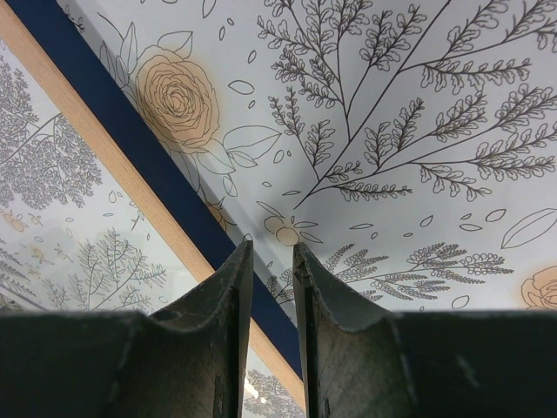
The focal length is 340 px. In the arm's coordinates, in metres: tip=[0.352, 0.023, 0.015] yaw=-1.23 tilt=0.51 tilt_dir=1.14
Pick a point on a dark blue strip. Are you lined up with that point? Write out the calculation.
Dark blue strip: pixel (43, 17)
Spot straight below the gripper: (277, 242)
Error right in the image: about -0.093 m
Error up in the image: about 0.089 m
Image right, in the arm's axes = (cos(yaw), sin(yaw)) = (cos(-1.23), sin(-1.23)) = (0.334, -0.942)
Image up, in the arm's axes = (-sin(yaw), cos(yaw)) = (0.942, 0.334)
Move = error right * image right + error up * image up = -0.093 * (0.334, -0.942) + 0.089 * (0.942, 0.334) = (0.053, 0.117) m
Goal = tip + move = (0.352, 0.023) + (0.053, 0.117) = (0.405, 0.140) m
Length of the move = sqrt(0.053^2 + 0.117^2) = 0.128 m
Lined up (within 0.02 m)? 0.128 >= 0.02, so no
